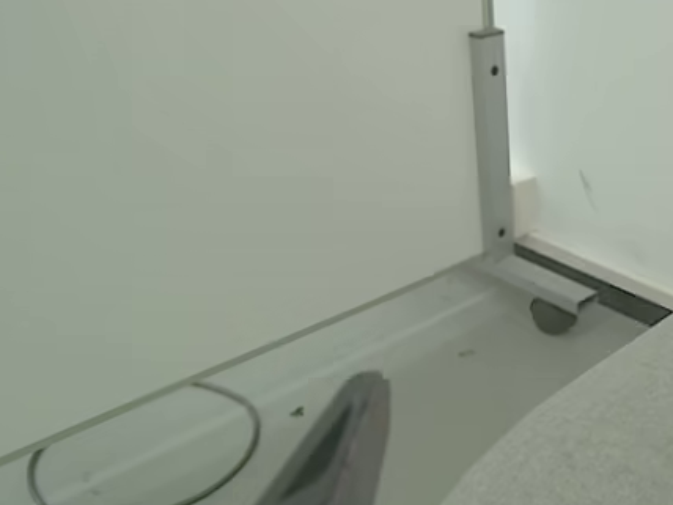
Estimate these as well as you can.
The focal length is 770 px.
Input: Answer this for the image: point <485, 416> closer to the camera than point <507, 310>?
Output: yes
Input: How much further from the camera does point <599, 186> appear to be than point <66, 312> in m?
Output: ~0.208 m
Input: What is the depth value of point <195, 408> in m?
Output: ~0.978 m
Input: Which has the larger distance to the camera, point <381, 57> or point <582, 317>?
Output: point <582, 317>
